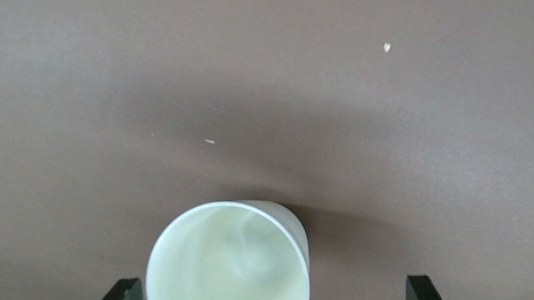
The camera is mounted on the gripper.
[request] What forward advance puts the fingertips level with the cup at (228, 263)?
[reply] Estimated 10.7 centimeters.
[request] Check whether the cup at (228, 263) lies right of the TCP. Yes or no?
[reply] no
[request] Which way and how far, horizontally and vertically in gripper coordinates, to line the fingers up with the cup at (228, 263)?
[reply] Move the gripper 3.5 centimeters left and 4.1 centimeters down.
